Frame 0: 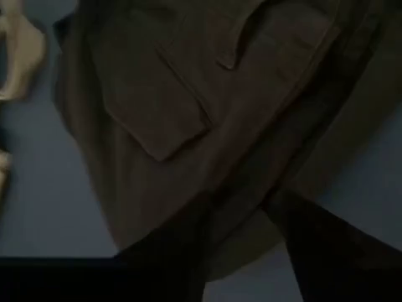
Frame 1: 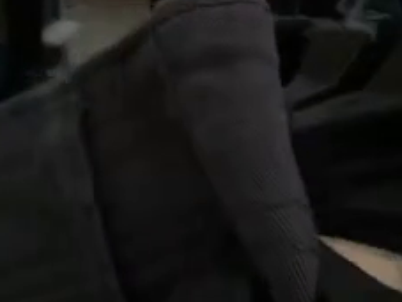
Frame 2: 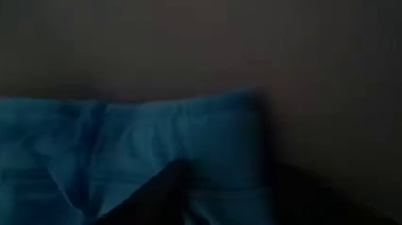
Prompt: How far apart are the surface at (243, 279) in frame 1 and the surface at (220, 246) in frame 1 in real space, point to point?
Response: That's roughly 1.0 centimeters.

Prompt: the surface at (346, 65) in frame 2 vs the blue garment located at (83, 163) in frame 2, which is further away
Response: The blue garment located at (83, 163) in frame 2 is the farther one.

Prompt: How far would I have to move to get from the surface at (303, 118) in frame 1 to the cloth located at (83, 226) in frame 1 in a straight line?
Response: Approximately 6.1 centimeters.

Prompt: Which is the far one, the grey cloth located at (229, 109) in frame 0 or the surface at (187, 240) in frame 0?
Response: Farther: the grey cloth located at (229, 109) in frame 0

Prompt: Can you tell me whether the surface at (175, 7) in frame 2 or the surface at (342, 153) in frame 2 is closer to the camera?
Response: Closer: the surface at (342, 153) in frame 2

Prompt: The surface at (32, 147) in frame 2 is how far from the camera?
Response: It's 12.9 centimeters away.

